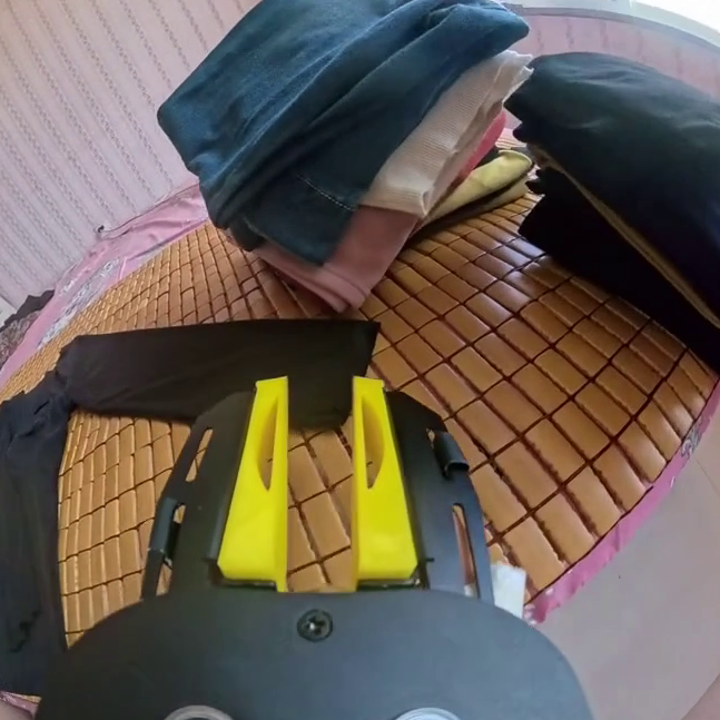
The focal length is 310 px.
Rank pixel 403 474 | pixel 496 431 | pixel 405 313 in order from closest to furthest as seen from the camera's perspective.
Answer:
pixel 403 474, pixel 496 431, pixel 405 313

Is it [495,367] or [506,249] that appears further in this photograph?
[506,249]

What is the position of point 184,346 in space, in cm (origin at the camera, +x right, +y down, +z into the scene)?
(-18.6, -1.7, 29.8)

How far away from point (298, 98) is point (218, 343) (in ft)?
0.735

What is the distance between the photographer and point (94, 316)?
48.9cm

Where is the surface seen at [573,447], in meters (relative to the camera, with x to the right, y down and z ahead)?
(0.125, 0.048, 0.155)

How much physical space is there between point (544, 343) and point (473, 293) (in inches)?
2.88

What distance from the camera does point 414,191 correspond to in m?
0.195

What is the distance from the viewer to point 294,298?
1.009 ft

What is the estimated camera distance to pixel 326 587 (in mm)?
140

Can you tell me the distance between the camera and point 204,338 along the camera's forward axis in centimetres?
29.6

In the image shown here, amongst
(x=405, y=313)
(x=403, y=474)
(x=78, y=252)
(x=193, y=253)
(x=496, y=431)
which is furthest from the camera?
(x=78, y=252)

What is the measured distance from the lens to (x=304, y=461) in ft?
0.632

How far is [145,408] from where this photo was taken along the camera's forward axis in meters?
0.252

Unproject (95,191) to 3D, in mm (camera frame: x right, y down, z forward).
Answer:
(-1290, -888, 1078)

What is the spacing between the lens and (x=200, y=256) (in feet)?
1.566

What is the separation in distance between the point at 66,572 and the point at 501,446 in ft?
1.222

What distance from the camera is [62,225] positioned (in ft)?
3.465

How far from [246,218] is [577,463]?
0.261 metres

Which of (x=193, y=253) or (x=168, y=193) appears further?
(x=168, y=193)

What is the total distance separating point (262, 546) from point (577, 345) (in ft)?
0.755

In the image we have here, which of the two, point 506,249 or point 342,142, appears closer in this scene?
point 342,142

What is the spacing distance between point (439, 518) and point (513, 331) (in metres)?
0.187
